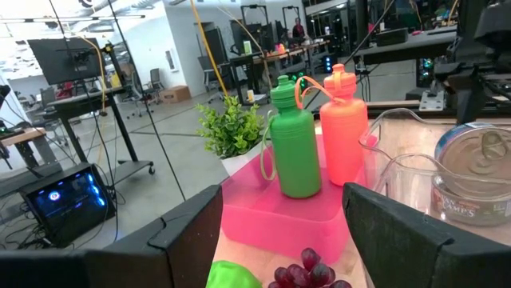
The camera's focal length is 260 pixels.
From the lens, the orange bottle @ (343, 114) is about 38.4 centimeters away.
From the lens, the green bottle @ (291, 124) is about 37.9 centimeters away.
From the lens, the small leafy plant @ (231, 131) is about 45.2 centimeters away.
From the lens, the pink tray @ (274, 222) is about 30.1 centimeters away.
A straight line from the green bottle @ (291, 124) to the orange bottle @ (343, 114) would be 7.9 centimeters long.
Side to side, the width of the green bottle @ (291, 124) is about 6.6 centimeters.
